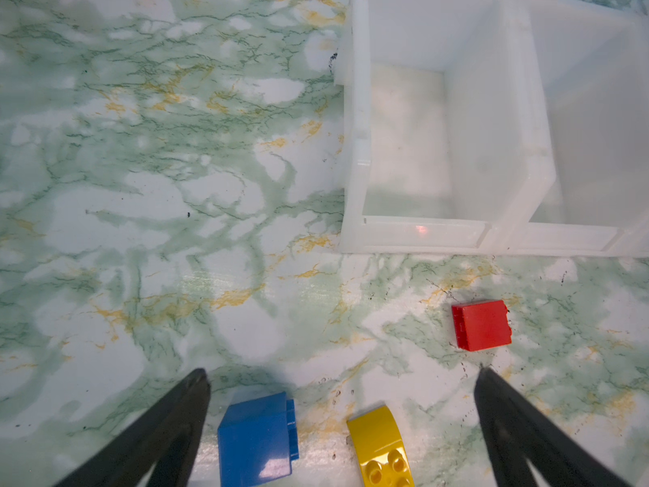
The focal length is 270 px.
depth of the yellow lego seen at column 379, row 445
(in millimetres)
182
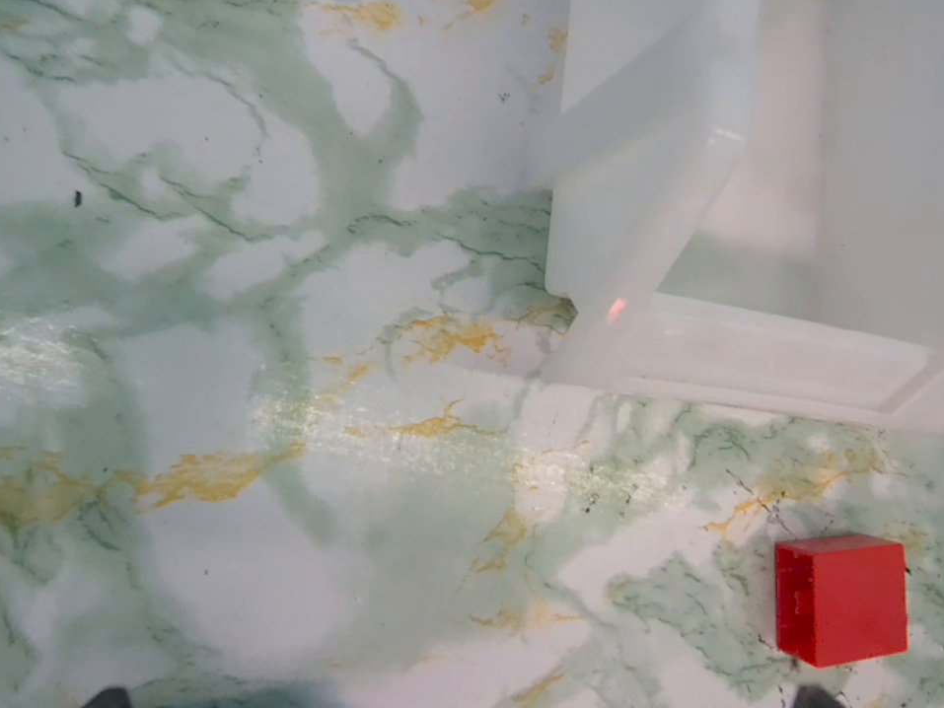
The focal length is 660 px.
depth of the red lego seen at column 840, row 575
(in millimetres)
204
